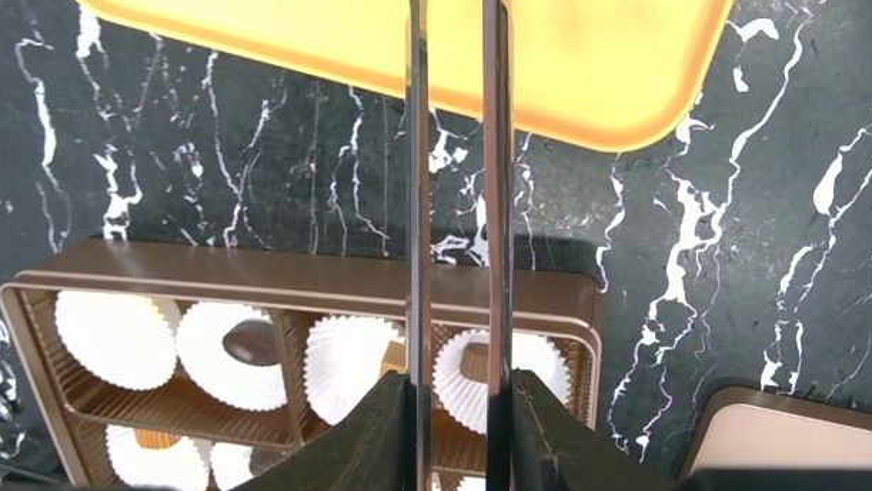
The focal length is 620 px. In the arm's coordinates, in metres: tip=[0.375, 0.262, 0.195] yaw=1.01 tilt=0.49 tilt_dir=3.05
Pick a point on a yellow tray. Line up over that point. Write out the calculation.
Yellow tray: at (620, 10)
Where the gripper would land: (543, 188)
Gap right in the image ≈ 0.029 m
Gap up in the image ≈ 0.081 m
Image right, in the arm's axes = (cos(yaw), sin(yaw)) = (cos(1.01), sin(1.01)) = (0.532, 0.847)
Image up, in the arm's axes = (-sin(yaw), cos(yaw)) = (-0.847, 0.532)
Move = gap right * image right + gap up * image up = 0.029 * (0.532, 0.847) + 0.081 * (-0.847, 0.532) = (-0.053, 0.068) m
Goal = tip + move = (0.375, 0.262) + (-0.053, 0.068) = (0.322, 0.330) m
Length of the move = sqrt((-0.053)^2 + 0.068^2) = 0.086 m
Lined up already (within 0.02 m)? 0.086 >= 0.02, so no
